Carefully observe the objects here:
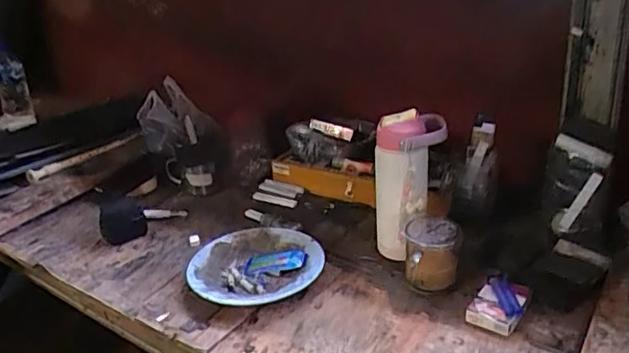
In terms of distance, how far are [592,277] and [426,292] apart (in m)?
0.22

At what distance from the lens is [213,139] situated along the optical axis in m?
1.22

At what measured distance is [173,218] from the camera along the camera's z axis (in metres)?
1.04

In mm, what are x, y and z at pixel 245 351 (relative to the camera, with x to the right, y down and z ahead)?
(-86, 220, 701)

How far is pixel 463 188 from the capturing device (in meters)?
0.93

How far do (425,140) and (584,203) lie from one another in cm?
27.4

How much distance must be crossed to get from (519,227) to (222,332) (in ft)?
1.64

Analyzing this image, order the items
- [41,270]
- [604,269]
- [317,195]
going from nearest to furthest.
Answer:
[604,269] → [41,270] → [317,195]

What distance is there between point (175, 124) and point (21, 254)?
398 millimetres

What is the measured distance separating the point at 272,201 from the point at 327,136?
171 mm

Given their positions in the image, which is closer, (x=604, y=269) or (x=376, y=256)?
(x=604, y=269)

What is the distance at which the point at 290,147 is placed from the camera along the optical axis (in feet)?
3.68

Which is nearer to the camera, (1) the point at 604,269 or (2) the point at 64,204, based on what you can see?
(1) the point at 604,269

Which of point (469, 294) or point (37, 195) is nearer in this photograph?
point (469, 294)

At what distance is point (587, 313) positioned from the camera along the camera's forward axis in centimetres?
70.0

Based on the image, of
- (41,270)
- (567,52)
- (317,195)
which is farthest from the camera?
(317,195)

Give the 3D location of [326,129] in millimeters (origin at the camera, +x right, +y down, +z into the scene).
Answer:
(24, -95, 1122)

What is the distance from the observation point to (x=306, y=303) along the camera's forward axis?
0.78m

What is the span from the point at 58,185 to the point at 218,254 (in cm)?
48.0

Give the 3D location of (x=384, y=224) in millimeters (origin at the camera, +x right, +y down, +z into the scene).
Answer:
(107, 74, 857)

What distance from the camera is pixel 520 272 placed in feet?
2.60

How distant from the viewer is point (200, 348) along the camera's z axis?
70.8cm

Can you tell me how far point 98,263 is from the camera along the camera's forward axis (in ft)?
3.05
